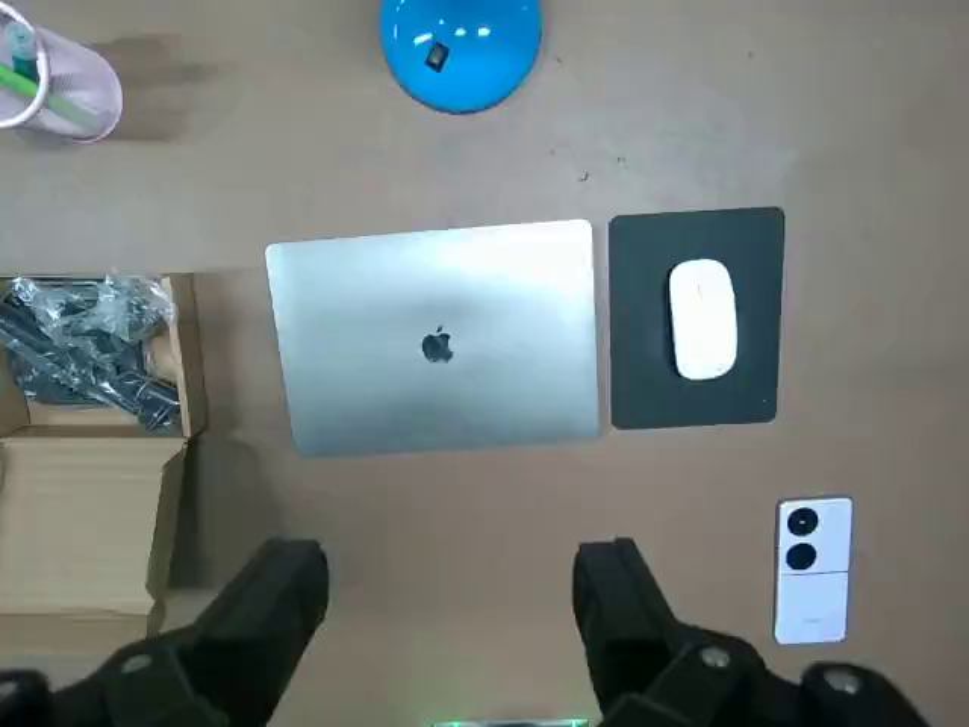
The length of the smooth white mouse is about 11.2cm.
The estimated depth of the laptop from the camera is 56.6cm.
For the small dark switch versus the white phone, closer to the camera is the small dark switch.
